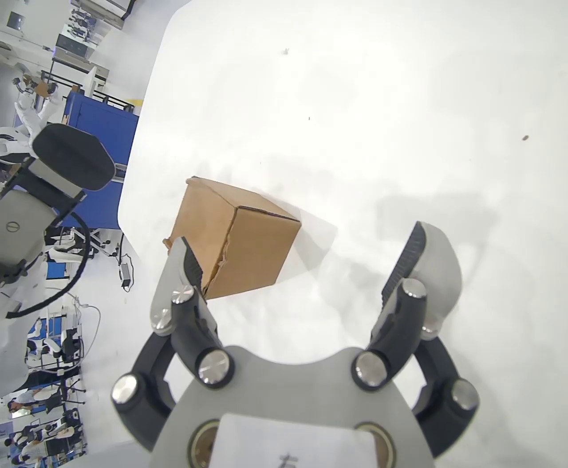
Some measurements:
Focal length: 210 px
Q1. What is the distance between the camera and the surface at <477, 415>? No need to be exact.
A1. Looks like 12 centimeters.

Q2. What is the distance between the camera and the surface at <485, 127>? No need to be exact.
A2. Looks like 14 centimeters.

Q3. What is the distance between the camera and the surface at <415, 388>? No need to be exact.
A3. Looks like 14 centimeters.

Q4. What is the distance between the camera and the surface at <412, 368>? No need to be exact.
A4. Looks like 15 centimeters.

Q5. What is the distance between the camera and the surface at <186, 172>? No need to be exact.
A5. Looks like 36 centimeters.

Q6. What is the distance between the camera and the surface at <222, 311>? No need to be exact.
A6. Looks like 27 centimeters.

